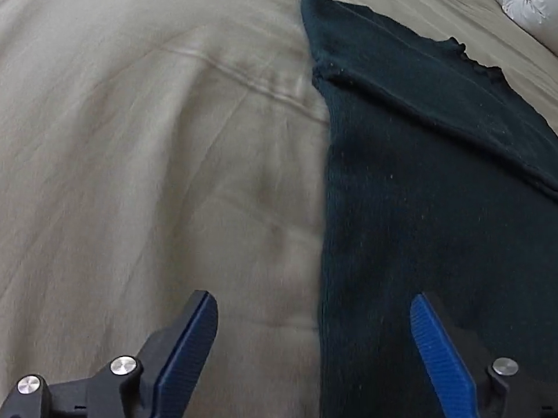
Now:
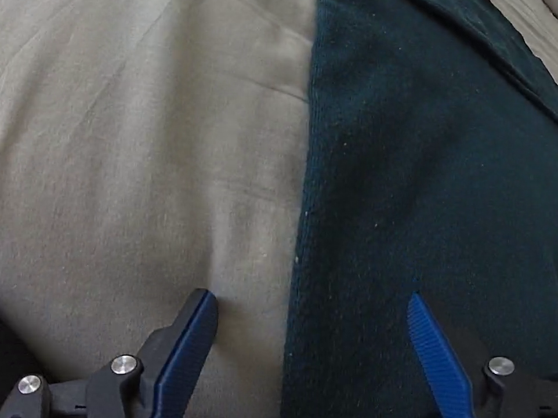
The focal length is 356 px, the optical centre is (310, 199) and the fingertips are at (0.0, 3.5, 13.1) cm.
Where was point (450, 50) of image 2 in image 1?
[476, 188]
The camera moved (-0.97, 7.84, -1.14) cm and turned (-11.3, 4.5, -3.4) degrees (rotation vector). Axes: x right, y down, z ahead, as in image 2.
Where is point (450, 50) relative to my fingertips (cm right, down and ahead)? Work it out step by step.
Same point in image 1: (476, 188)
Lens distortion: too large to triangulate
Depth ≈ 28.6 cm
Right of the camera ≈ 12.8 cm
Down from the camera ≈ -13.6 cm
Offset = (right, down, depth) − fingertips = (12.8, -13.6, 28.6) − (0.0, 3.5, 13.1) = (12.8, -17.1, 15.5) cm
Would the fingertips close on that exact spot? no
